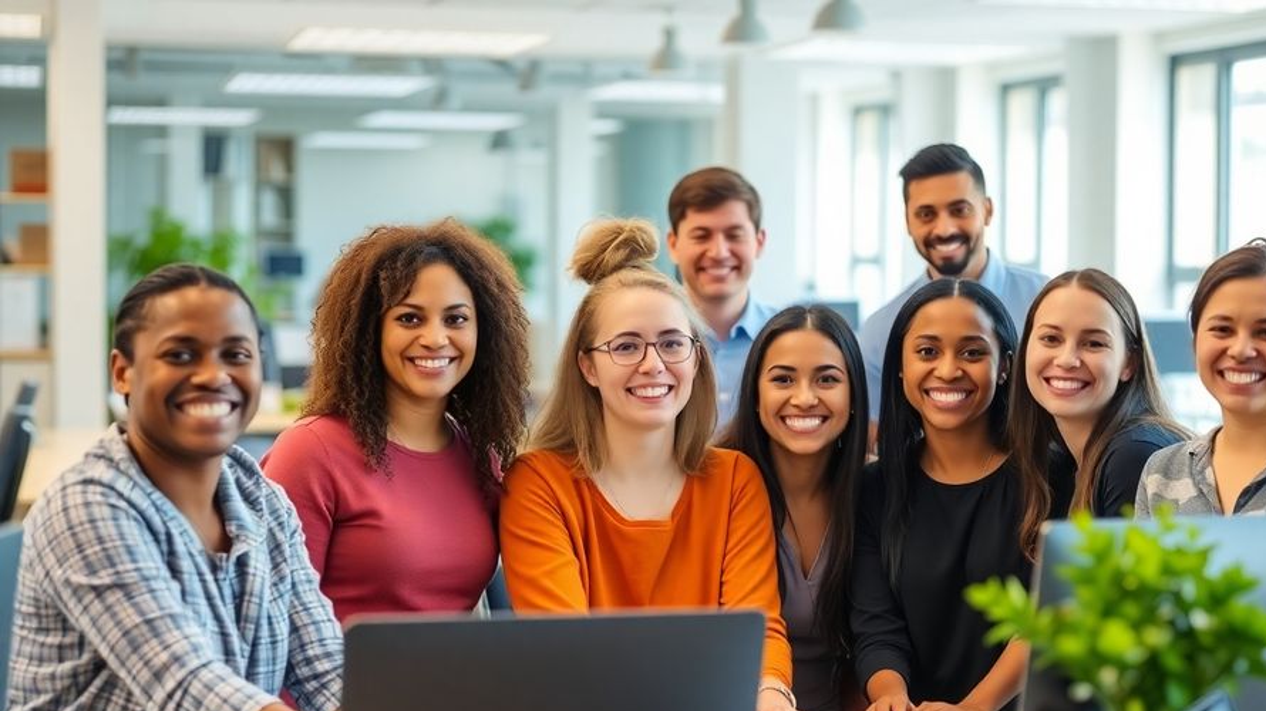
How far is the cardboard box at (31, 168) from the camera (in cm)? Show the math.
Edge pixels: (28, 148), (28, 194)
True size: about 20.9 cm
Size in pixels = 194 - 148 = 46 px
Focal length: about 1710 px
Distance = focal length * true size / size in pixels = 1710 * 20.9 / 46 = 776.9 cm
